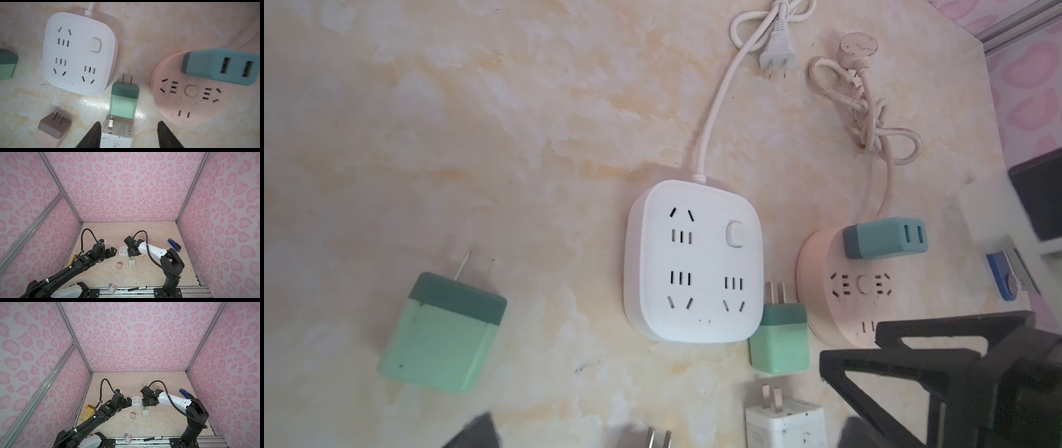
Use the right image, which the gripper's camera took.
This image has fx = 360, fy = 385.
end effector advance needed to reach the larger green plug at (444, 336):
69 mm
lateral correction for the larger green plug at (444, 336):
left
